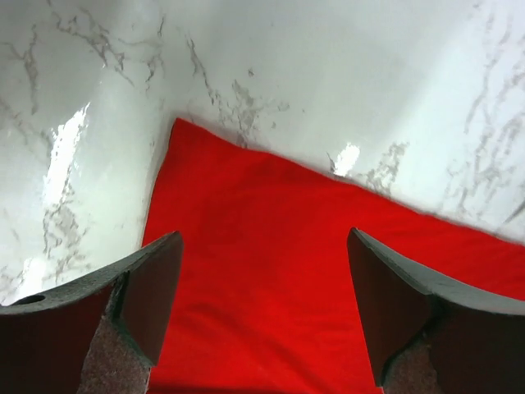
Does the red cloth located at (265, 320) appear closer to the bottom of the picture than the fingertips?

Yes.

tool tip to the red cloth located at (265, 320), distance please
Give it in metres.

Estimated at 0.137 m.

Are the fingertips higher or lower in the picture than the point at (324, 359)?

The fingertips are higher in the picture.

